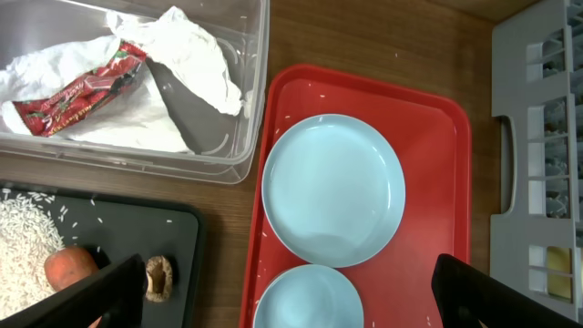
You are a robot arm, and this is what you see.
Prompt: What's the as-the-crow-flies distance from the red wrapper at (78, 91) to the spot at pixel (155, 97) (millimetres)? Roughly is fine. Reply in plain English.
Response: My estimate is 69 mm.

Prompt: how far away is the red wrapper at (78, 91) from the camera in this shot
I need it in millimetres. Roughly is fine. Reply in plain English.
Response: Around 282 mm.

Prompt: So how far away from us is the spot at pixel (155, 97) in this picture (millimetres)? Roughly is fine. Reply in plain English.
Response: Somewhere near 320 mm.

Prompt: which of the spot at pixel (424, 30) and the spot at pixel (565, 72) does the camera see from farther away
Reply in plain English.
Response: the spot at pixel (424, 30)

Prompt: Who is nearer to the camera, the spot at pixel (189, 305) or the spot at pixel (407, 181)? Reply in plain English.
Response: Going with the spot at pixel (189, 305).

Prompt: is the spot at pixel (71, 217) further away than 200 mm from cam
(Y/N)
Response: Y

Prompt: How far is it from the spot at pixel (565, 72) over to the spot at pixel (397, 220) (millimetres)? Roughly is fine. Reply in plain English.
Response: 284 mm

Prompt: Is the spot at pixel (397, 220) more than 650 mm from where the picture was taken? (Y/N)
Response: N

